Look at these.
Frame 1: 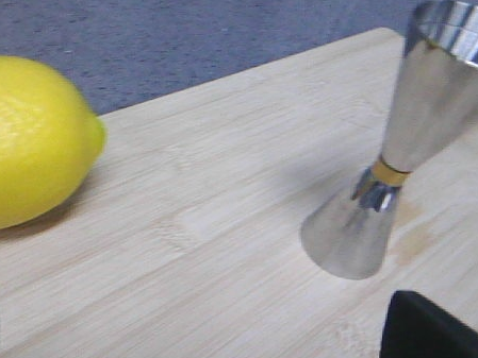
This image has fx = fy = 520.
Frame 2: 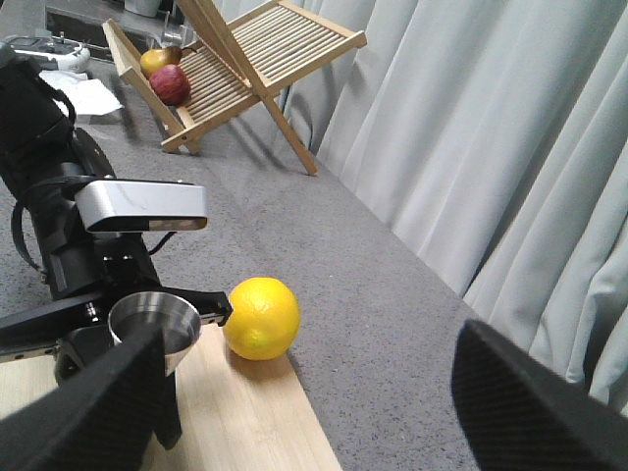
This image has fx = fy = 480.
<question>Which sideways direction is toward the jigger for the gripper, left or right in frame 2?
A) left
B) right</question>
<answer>A</answer>
